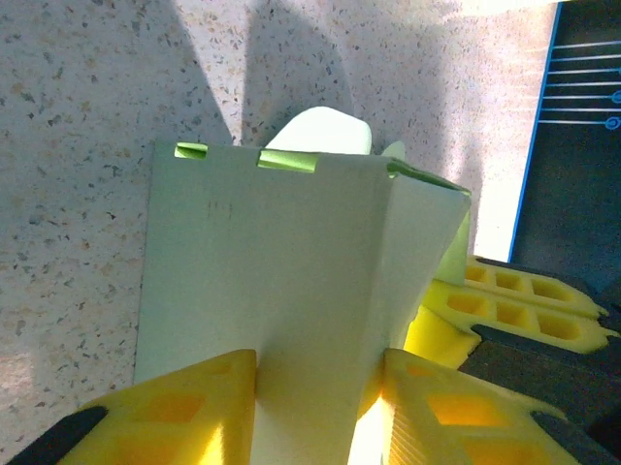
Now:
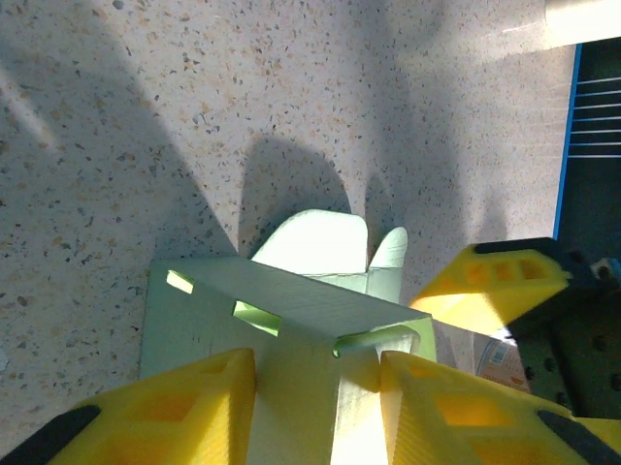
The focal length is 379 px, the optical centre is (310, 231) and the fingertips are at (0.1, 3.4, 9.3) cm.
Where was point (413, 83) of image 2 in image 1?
[412, 3]
